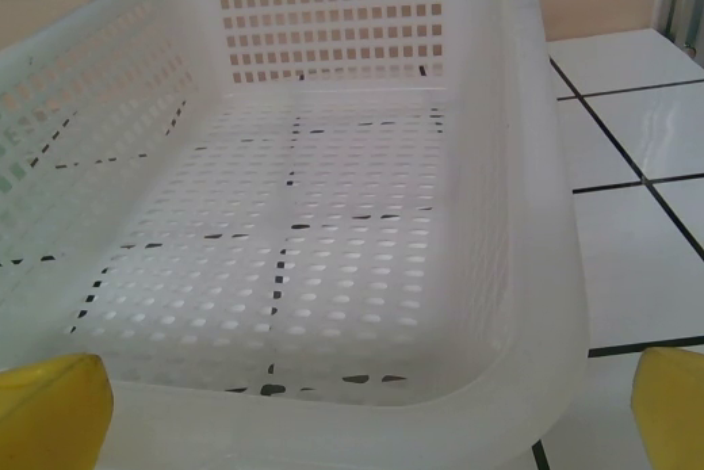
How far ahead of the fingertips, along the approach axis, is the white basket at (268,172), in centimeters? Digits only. 23.7
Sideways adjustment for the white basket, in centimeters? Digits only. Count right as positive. -6.0
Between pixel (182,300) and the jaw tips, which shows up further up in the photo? pixel (182,300)
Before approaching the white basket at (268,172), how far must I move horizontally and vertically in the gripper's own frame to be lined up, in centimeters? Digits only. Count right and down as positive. -6.0, 7.1
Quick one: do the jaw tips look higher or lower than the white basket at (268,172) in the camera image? lower
